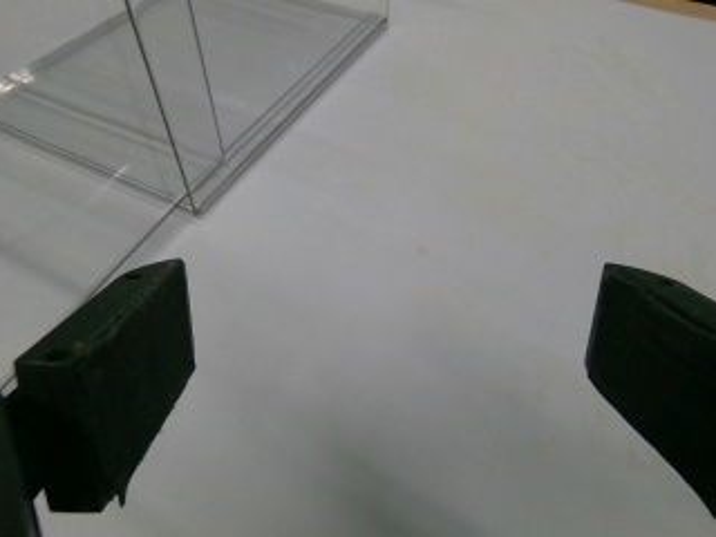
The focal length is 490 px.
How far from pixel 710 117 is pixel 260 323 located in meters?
0.252

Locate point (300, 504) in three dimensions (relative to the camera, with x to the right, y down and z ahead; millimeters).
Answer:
(-16, 68, 138)

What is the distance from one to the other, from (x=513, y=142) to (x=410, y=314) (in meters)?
0.114

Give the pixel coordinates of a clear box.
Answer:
[144, 77]

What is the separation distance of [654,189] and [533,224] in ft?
0.211

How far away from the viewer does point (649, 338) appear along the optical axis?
78 millimetres

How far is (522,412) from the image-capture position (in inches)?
6.18

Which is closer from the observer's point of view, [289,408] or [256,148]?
[289,408]

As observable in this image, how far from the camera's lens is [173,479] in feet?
0.462

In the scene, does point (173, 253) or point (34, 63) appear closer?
point (173, 253)

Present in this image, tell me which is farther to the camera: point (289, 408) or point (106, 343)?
point (289, 408)

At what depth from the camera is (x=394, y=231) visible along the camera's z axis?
0.201 metres

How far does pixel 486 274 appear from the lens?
0.622ft

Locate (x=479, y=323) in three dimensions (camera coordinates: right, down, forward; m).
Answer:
(0.044, 0.020, 0.176)

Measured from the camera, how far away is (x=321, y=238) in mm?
198

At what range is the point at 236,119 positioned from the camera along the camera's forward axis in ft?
0.787

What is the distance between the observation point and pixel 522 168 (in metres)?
0.227

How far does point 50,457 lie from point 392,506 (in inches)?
3.97
